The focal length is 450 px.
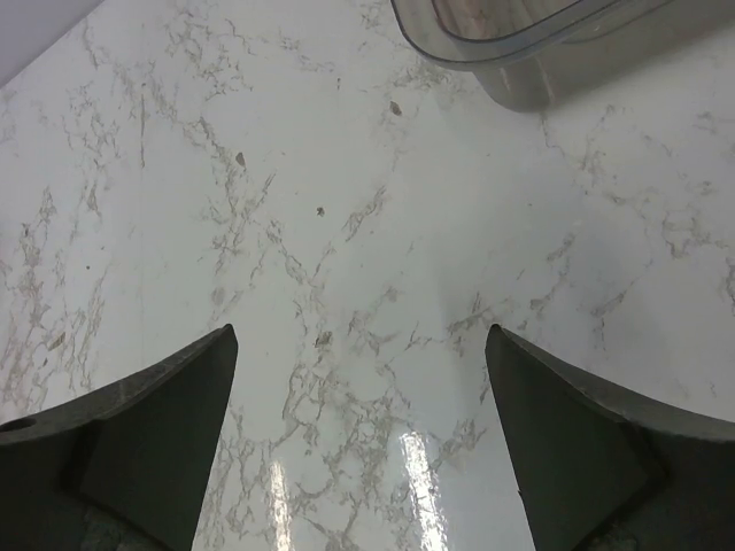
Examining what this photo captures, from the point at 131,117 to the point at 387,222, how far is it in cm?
31.5

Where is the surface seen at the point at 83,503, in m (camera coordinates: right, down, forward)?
(-0.045, 0.036, 0.070)

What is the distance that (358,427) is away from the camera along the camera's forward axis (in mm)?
243

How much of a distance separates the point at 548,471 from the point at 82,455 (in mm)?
94

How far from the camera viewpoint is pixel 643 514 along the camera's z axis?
6.7 cm

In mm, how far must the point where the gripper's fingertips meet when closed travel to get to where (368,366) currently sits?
104

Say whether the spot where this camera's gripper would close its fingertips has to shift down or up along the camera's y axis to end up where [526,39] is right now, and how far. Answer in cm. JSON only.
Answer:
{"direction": "up", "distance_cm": 10.5}

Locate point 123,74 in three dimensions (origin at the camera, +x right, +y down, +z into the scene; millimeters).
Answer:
(-250, -209, 458)

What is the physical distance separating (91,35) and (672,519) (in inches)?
26.03

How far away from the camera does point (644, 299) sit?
195 mm

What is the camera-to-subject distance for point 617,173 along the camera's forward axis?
0.212m

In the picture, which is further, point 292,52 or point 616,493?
point 292,52

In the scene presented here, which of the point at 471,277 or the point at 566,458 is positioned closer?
the point at 566,458

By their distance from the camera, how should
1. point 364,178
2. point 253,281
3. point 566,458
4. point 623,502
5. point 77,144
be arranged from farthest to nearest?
point 77,144, point 253,281, point 364,178, point 566,458, point 623,502

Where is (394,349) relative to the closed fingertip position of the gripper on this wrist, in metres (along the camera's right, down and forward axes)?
(0.018, 0.019, 0.095)

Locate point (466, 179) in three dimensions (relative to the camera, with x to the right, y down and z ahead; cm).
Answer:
(5.6, -5.4, 24.8)

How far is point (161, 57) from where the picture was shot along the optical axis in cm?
43.1

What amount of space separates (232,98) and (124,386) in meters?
0.321

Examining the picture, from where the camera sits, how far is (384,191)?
272 millimetres

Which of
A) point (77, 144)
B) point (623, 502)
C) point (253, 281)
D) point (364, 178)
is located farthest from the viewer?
point (77, 144)

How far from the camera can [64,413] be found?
0.081 metres

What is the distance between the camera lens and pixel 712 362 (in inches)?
7.03

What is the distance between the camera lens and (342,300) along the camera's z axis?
267 millimetres

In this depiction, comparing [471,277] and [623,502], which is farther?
[471,277]

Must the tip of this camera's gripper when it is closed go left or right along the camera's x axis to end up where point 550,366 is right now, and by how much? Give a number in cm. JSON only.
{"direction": "right", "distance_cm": 4.6}

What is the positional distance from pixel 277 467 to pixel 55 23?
601 mm

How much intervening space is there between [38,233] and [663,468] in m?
0.556
